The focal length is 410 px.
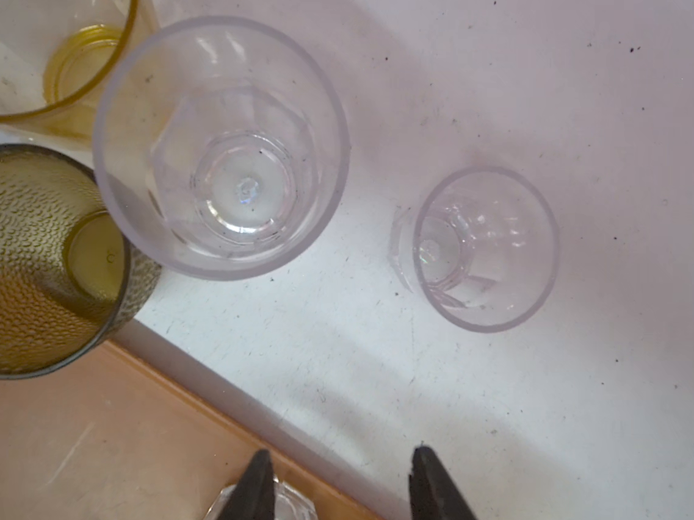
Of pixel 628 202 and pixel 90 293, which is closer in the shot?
pixel 90 293

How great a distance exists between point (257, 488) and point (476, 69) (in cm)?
23.8

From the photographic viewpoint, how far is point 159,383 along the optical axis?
211 millimetres

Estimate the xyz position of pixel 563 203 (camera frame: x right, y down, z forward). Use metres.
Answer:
(0.130, -0.032, 0.251)

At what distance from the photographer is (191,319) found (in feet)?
0.713

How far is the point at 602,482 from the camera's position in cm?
25.5

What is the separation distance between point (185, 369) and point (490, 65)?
238 mm

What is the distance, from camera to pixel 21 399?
7.95 inches

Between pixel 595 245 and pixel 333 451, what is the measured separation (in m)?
0.193

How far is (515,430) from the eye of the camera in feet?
0.809

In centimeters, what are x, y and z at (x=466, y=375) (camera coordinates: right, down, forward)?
(6.8, 6.2, 24.1)

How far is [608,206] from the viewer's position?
256 millimetres

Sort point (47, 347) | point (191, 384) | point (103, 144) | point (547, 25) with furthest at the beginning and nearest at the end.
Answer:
point (547, 25), point (191, 384), point (47, 347), point (103, 144)

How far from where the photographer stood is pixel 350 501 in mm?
223

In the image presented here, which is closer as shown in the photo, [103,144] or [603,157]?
[103,144]

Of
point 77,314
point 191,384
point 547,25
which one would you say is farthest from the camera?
point 547,25

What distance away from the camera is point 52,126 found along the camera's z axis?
0.433 feet

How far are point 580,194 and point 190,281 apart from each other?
0.767 ft

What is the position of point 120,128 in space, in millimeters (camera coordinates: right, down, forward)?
(-78, -42, 136)

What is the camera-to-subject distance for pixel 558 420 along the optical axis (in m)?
0.251

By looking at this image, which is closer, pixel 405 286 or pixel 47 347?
pixel 47 347

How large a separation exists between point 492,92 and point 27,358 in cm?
25.7

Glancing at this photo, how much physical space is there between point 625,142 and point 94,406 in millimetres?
335
